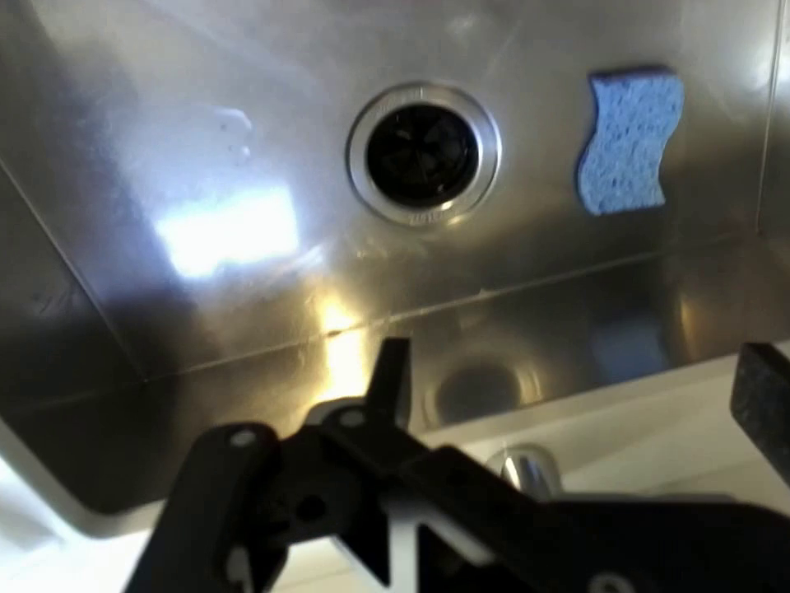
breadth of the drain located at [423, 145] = 11.6 centimetres
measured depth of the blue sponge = 44.3 centimetres
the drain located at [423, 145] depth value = 46.3 centimetres
